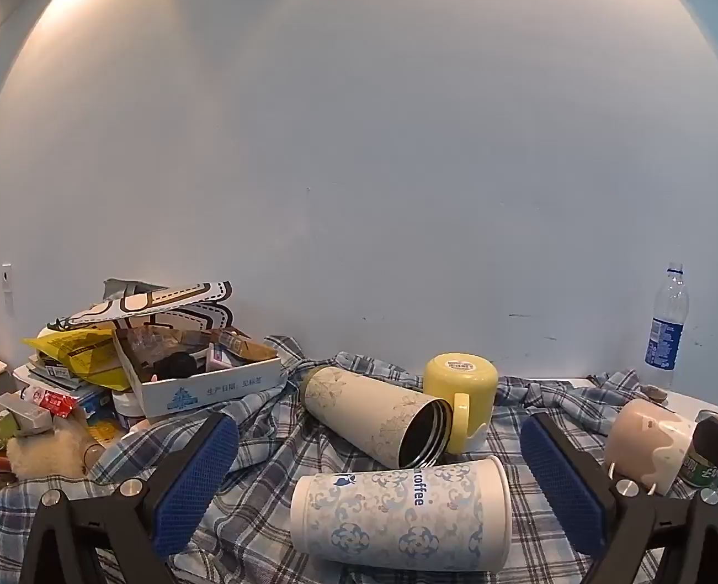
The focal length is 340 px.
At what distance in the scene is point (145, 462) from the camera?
23.8cm

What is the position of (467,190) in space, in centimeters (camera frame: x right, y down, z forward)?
(16.6, -16.1, 49.5)

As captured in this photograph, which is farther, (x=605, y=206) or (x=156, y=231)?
(x=156, y=231)

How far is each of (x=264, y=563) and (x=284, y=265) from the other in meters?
0.437

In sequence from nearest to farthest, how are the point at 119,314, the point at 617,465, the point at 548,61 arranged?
the point at 617,465
the point at 119,314
the point at 548,61

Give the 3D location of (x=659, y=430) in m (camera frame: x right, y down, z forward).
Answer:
(0.281, 0.125, 0.203)

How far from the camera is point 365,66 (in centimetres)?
47.8

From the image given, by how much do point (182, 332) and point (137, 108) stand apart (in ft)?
1.638

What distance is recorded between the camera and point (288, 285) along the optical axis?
54.3cm

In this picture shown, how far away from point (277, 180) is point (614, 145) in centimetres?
60.4

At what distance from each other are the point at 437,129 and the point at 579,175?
25.8 cm

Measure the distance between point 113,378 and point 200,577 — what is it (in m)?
0.281

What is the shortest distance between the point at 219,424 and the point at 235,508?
0.183 metres

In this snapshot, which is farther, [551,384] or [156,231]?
[156,231]

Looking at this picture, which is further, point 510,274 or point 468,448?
point 510,274

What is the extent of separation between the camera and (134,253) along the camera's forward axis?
0.559 m

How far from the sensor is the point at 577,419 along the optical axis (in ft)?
1.148

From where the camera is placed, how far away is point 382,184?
50.7cm

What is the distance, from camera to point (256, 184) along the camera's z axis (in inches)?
20.62

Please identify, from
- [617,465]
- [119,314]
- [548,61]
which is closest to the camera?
[617,465]

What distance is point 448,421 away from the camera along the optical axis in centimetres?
30.2

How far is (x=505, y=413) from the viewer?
37.8cm

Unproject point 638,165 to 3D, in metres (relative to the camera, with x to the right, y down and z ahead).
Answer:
(0.521, -0.254, 0.446)
